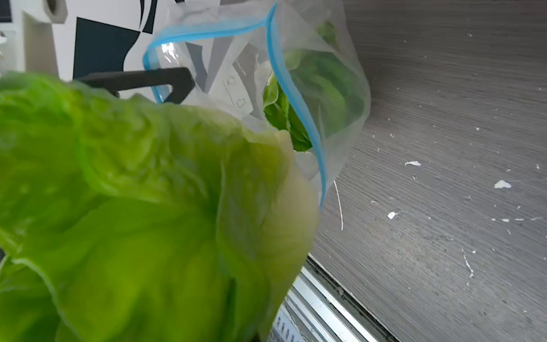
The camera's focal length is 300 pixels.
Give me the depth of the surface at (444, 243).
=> Roughly 34.0 cm
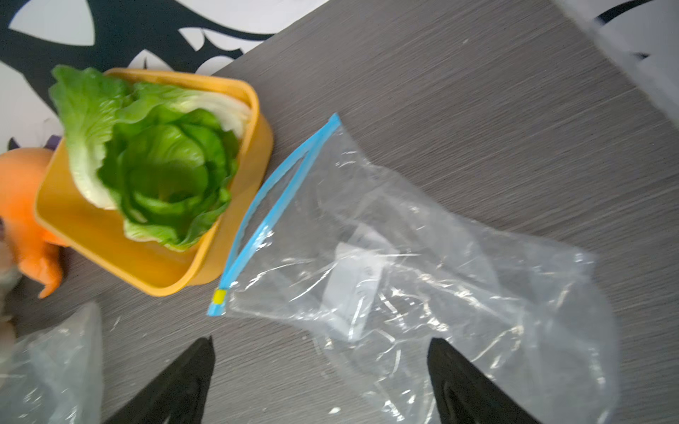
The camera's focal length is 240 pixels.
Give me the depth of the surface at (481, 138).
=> Roughly 25.1 cm
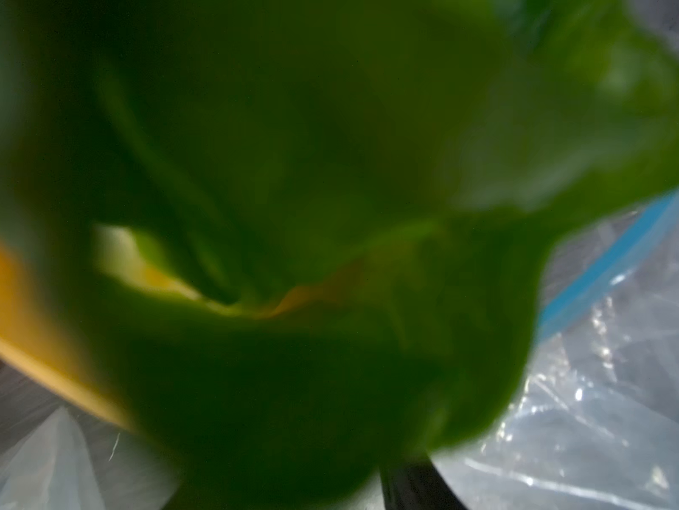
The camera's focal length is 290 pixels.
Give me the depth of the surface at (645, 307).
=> Roughly 12.1 cm
